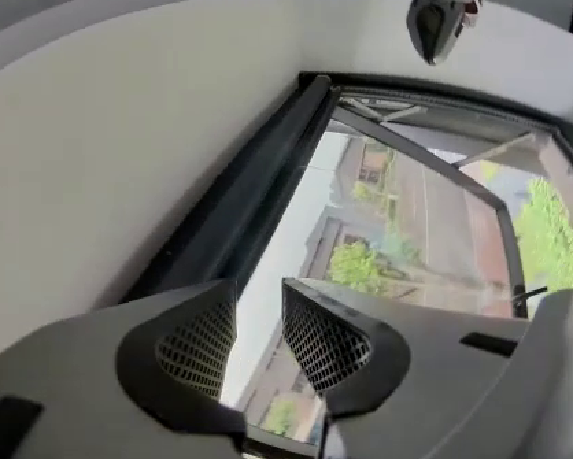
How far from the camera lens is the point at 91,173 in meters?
0.13

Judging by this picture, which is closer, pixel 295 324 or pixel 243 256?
pixel 295 324

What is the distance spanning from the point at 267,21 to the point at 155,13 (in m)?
0.27

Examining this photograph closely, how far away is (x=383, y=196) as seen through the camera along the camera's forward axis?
1.681 feet

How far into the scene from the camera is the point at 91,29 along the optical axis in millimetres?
72

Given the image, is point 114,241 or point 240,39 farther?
point 240,39

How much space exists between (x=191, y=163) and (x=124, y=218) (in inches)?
4.51

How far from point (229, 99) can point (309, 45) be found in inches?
17.40

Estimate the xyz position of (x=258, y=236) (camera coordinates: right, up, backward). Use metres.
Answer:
(-0.039, -0.010, -0.293)

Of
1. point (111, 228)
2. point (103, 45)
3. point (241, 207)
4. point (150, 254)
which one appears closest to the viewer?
point (103, 45)

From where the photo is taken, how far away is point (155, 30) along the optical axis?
122 mm

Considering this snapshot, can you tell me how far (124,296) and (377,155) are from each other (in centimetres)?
66.9

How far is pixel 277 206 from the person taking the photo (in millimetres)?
322

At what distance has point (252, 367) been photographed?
285mm

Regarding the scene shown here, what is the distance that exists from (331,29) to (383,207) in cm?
52.3

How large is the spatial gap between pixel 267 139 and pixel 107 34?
11.95 inches

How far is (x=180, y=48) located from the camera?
0.520 feet

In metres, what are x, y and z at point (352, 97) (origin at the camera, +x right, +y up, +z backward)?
(0.213, 0.384, -0.534)

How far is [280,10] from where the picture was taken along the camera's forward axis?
0.30 metres

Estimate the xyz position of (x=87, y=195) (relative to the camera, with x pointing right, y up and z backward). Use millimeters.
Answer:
(-180, 22, -137)

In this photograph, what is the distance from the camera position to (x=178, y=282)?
226 millimetres

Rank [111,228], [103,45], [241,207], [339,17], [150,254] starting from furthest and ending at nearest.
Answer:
[339,17] > [241,207] > [150,254] > [111,228] > [103,45]

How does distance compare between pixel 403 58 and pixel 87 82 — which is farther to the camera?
pixel 403 58
